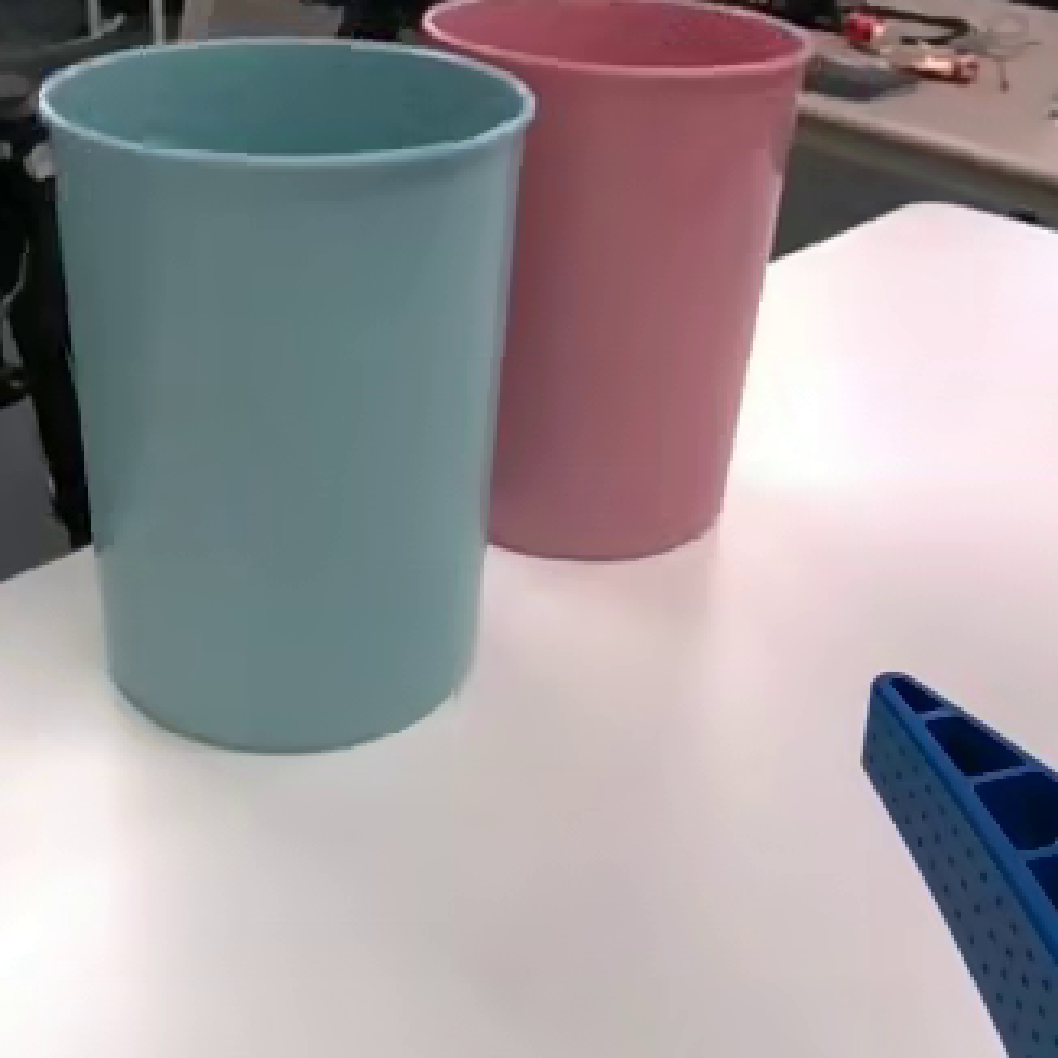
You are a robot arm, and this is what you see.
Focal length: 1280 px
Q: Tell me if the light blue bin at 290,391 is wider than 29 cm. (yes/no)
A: no
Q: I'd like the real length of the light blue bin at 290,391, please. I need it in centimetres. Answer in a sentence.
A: My estimate is 26.9 cm.
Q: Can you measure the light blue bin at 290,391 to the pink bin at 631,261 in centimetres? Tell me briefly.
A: About 17.9 cm.
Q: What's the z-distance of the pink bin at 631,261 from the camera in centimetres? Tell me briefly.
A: Approximately 50.4 cm.
